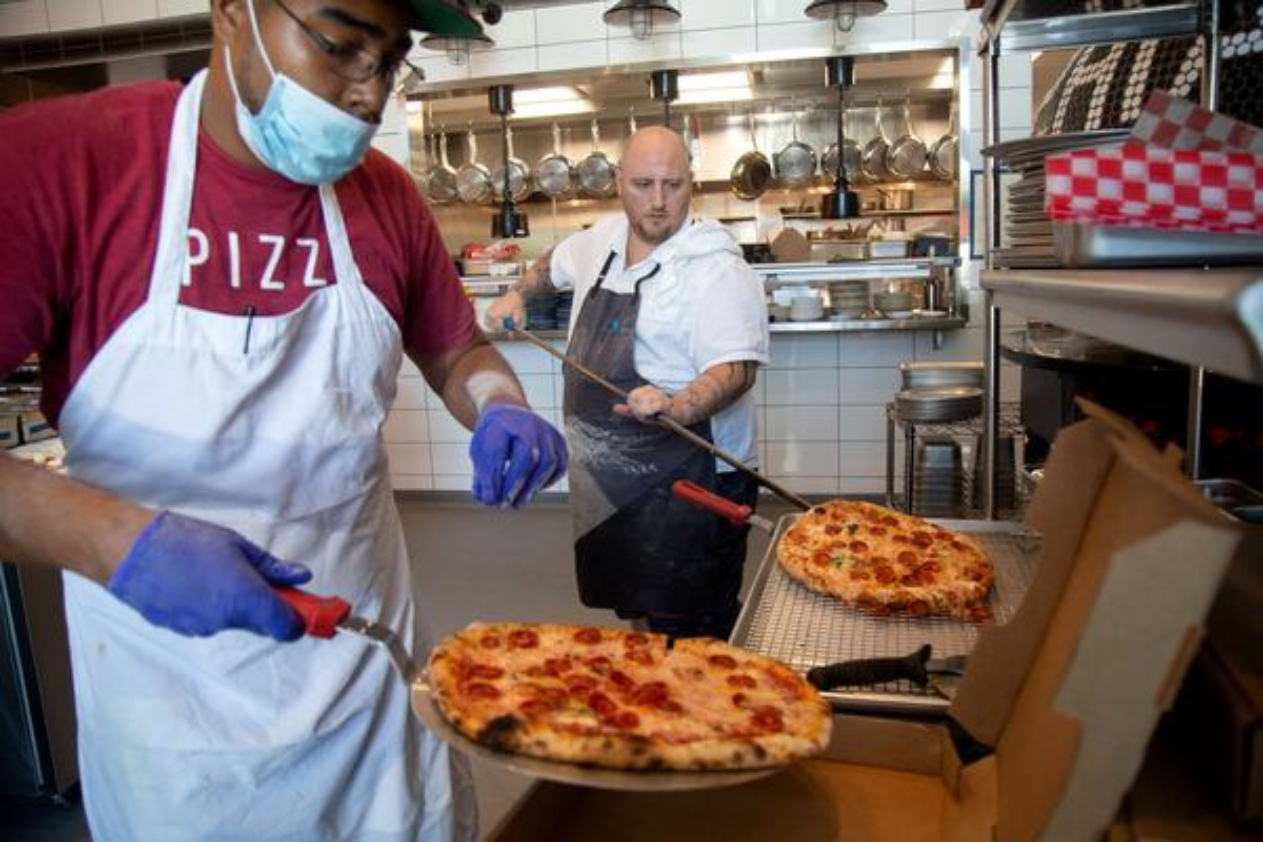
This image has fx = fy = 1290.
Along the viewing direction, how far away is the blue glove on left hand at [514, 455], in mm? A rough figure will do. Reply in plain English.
Roughly 1399 mm.
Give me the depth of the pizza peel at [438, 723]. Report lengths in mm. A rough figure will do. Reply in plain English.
1025 mm.
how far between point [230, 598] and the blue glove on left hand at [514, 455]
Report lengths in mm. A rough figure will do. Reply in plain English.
That's roughly 428 mm.
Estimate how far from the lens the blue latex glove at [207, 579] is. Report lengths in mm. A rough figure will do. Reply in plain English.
About 1034 mm.
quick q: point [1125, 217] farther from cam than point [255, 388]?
No.
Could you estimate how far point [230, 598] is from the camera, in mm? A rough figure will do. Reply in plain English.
Roughly 1033 mm from the viewpoint.
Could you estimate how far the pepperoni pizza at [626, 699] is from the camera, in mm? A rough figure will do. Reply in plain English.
I'd say 1085 mm.
